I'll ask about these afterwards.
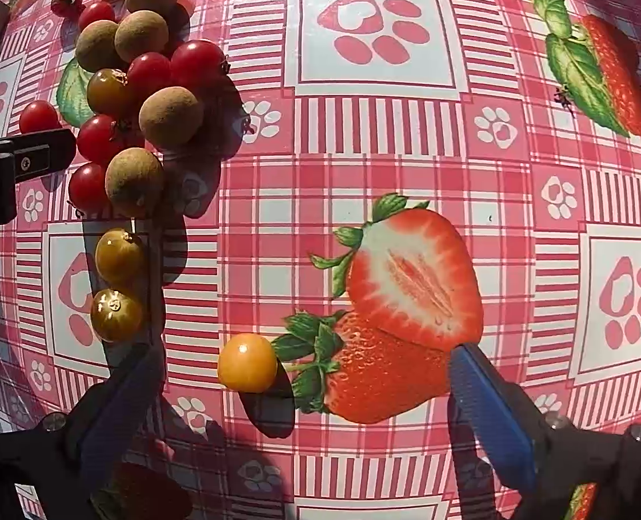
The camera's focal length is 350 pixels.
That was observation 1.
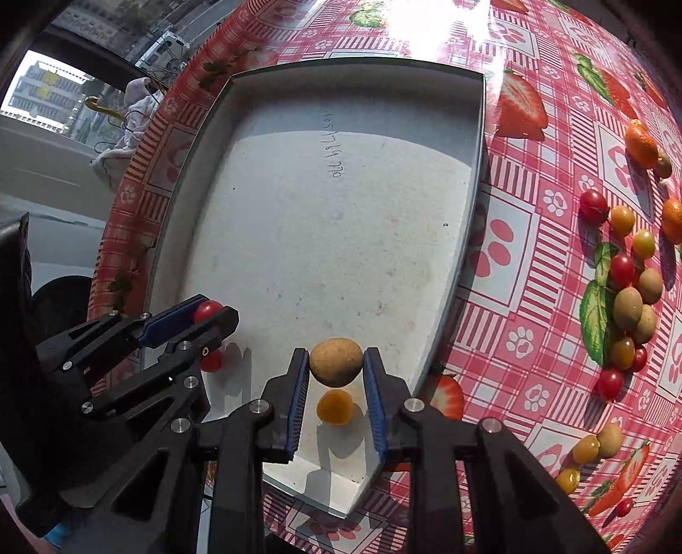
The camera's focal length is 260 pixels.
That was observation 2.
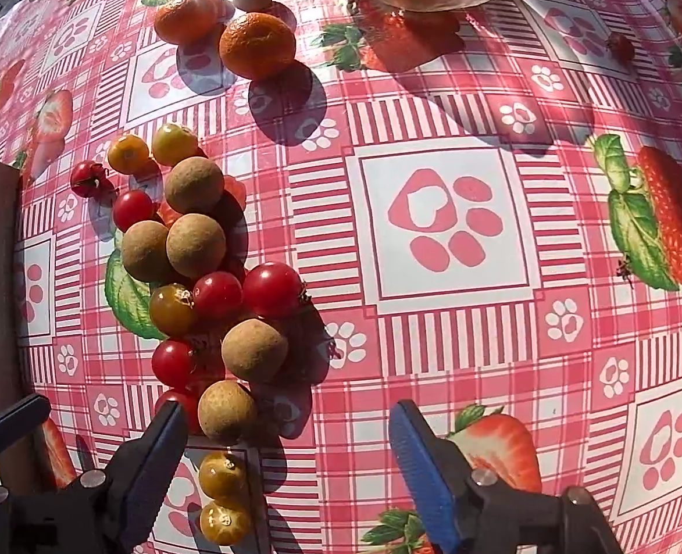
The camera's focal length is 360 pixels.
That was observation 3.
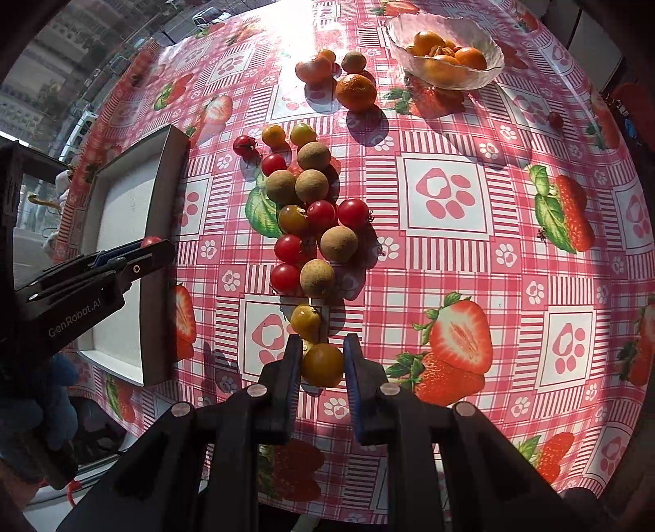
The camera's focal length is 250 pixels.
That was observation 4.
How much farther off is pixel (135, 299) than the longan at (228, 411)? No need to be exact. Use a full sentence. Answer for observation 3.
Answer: The depth of pixel (135, 299) minus the depth of the longan at (228, 411) comes out to 3 centimetres.
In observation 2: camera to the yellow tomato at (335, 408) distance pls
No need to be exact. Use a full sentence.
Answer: From the lens, the yellow tomato at (335, 408) is about 14 centimetres away.
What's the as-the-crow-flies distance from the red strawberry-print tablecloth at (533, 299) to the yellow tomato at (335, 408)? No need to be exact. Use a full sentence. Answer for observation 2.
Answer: The red strawberry-print tablecloth at (533, 299) and the yellow tomato at (335, 408) are 13 centimetres apart.
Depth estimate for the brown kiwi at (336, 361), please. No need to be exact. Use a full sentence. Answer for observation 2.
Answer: Along the camera's viewing axis, the brown kiwi at (336, 361) is 11 centimetres out.
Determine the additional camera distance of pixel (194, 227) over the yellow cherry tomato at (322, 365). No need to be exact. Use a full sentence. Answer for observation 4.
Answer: Subtracting the depth of the yellow cherry tomato at (322, 365) from that of pixel (194, 227) gives 11 centimetres.
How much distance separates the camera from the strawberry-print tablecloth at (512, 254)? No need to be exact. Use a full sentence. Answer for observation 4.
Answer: The distance between the lens and the strawberry-print tablecloth at (512, 254) is 15 centimetres.
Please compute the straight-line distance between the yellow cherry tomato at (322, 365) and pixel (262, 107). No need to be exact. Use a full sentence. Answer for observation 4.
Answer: The Euclidean distance from the yellow cherry tomato at (322, 365) to pixel (262, 107) measures 25 centimetres.
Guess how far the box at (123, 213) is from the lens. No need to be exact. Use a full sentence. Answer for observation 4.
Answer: In camera coordinates, the box at (123, 213) has a depth of 25 centimetres.
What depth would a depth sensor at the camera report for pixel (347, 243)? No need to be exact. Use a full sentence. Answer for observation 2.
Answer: Pixel (347, 243) sits 15 centimetres from the camera.
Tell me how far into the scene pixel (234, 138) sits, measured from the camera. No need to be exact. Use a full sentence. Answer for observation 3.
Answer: Pixel (234, 138) is at a depth of 15 centimetres.
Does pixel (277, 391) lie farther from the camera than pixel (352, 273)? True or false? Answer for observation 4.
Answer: false
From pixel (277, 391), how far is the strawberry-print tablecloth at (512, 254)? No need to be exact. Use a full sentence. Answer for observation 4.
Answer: The Euclidean distance from pixel (277, 391) to the strawberry-print tablecloth at (512, 254) measures 18 centimetres.
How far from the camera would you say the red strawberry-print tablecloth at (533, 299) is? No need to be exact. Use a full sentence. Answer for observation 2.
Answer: The depth of the red strawberry-print tablecloth at (533, 299) is 12 centimetres.
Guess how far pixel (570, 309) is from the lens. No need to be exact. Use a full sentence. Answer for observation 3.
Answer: From the lens, pixel (570, 309) is about 13 centimetres away.
